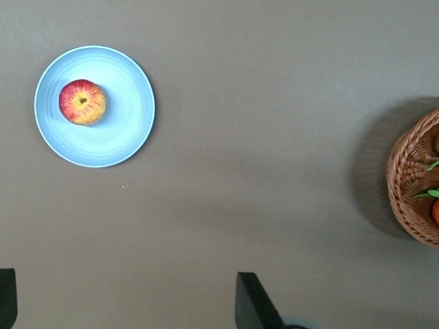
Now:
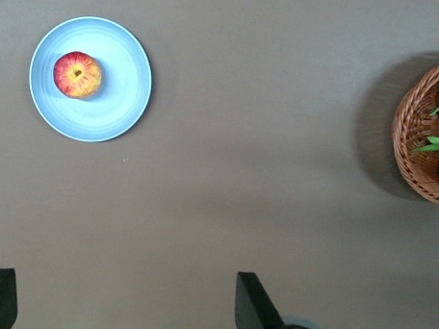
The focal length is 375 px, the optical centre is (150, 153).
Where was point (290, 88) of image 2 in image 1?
[289, 125]
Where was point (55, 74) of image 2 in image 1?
[60, 100]
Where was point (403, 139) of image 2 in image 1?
[397, 181]
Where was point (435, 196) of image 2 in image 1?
[426, 238]
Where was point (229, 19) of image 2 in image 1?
[233, 55]
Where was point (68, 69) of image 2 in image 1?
[74, 97]
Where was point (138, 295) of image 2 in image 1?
[130, 320]
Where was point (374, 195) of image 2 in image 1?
[366, 233]
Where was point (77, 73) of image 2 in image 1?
[82, 101]
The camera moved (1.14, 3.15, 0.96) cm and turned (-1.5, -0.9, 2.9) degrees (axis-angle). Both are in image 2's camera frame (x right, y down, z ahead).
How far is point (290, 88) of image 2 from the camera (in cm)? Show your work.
In image 1: (289, 125)
Lens distortion: small
Without the rotation = (289, 125) rotated by (1.5, 0.9, -2.9) degrees = (294, 108)
Disparity in y = 108 - 88 = 20 px
Pixels from centre = 108 - 153 = -45 px
Depth = (focal length · move down - pixels from centre · move ahead) / disparity = (375 · 3.15 - (-45) · 0.96) / 20 = (1181.25 - (-43.2)) / 20 = 1224.45 / 20 = 61.2 cm
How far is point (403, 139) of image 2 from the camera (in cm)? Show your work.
In image 1: (397, 181)
Lens distortion: small
Without the rotation = (397, 181) rotated by (1.5, 0.9, -2.9) degrees = (406, 159)
Disparity in y = 159 - 139 = 20 px
Pixels from centre = 159 - 153 = 6 px
Depth = (focal length · move down - pixels from centre · move ahead) / disparity = (375 · 3.15 - 6 · 0.96) / 20 = (1181.25 - 5.76) / 20 = 1175.49 / 20 = 58.8 cm
